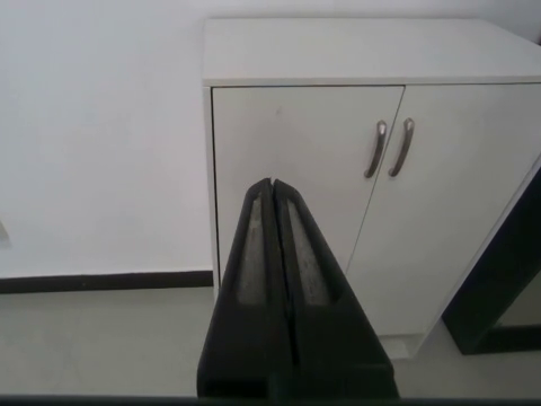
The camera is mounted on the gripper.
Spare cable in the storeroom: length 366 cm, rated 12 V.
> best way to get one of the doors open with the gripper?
Grip the curved metal pull, then pull gently.
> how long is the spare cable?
The spare cable is 366 cm long.
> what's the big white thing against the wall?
It's a white cabinet.
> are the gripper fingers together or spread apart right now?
The fingers are together, with their tips practically touching.
> depth check: the handles at (379, 149) vs pixel (244, 74), which is farther
The handles at (379, 149)
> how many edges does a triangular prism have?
A triangular prism has 9 edges.
